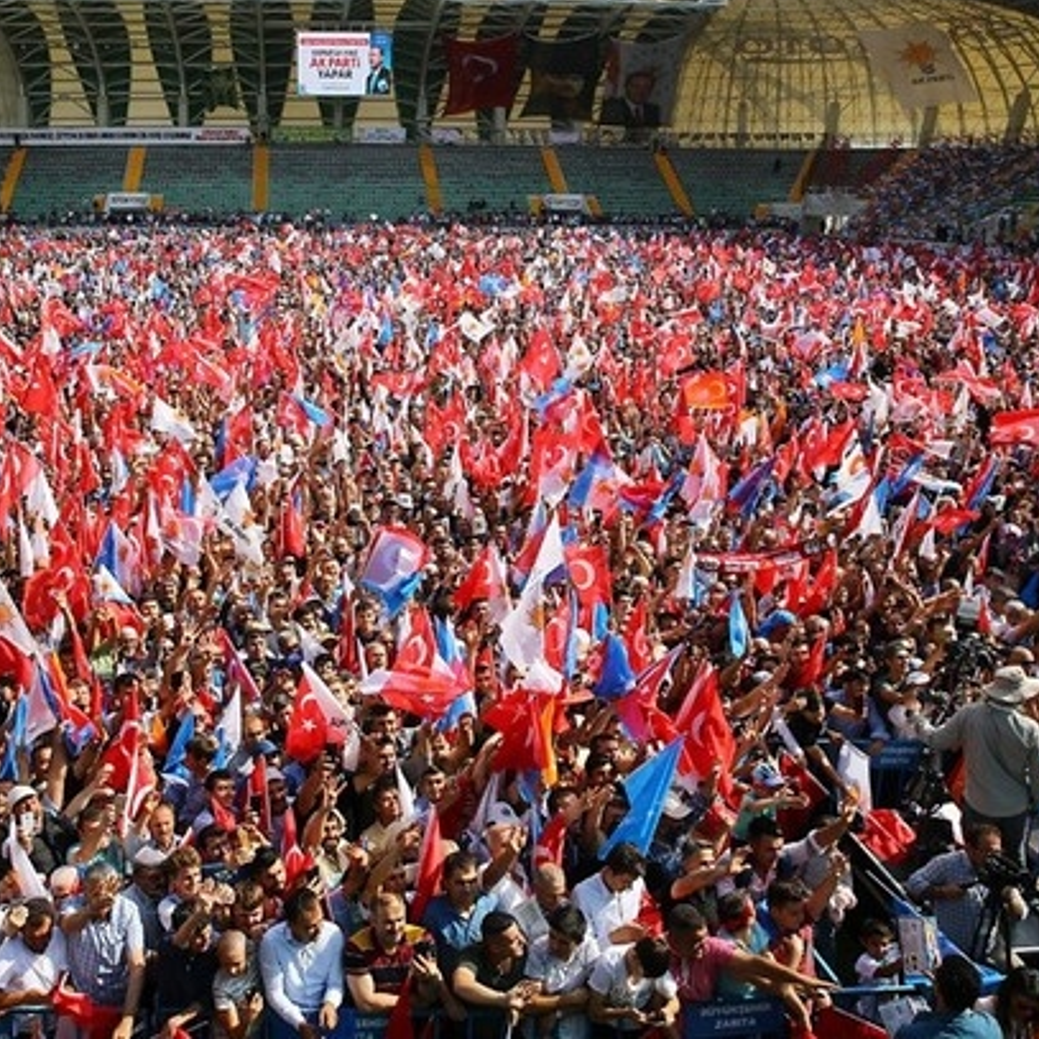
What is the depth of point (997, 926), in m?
5.60
